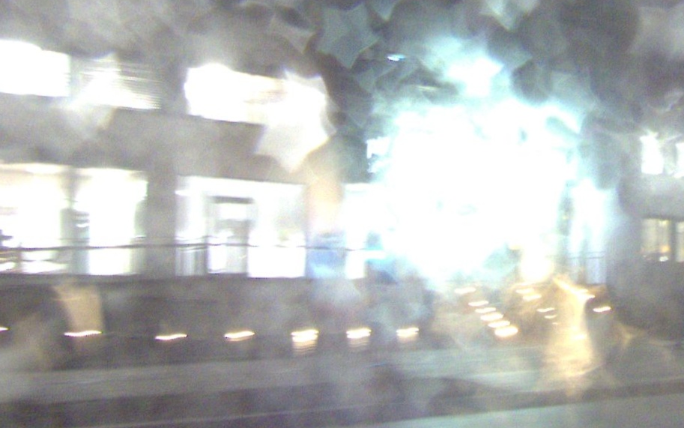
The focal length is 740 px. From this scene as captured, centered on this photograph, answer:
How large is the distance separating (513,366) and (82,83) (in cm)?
1386

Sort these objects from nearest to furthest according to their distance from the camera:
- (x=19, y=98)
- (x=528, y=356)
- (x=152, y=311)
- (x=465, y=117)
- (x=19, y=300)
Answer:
1. (x=528, y=356)
2. (x=19, y=300)
3. (x=152, y=311)
4. (x=19, y=98)
5. (x=465, y=117)

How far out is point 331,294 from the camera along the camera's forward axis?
713 inches

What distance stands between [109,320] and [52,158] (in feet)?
18.6

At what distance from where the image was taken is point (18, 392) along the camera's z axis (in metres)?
8.30

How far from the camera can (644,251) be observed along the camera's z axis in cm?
2342

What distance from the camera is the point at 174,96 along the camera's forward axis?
21.2 meters

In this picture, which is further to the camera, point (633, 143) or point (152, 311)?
point (633, 143)

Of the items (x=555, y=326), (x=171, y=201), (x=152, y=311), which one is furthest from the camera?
(x=171, y=201)

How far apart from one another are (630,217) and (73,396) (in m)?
24.4

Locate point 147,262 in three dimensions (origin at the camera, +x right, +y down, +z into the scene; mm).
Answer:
(-5220, 1299, 20541)

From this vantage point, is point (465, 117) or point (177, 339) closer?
point (177, 339)

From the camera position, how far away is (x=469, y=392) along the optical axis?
31.1 feet

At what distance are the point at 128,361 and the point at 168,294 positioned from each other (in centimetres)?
424

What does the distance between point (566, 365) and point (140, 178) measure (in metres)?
12.9

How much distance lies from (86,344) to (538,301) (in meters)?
11.3

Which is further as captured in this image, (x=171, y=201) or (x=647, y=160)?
(x=647, y=160)

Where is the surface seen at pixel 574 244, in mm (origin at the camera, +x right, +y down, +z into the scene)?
(8868, 1118, 27281)

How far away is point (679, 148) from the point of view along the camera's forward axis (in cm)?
2941

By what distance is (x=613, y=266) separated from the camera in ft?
91.3

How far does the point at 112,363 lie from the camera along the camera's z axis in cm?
1209

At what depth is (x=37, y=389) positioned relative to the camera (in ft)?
28.1

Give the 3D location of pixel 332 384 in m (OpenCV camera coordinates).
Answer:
(-0.11, 2.17, 9.65)
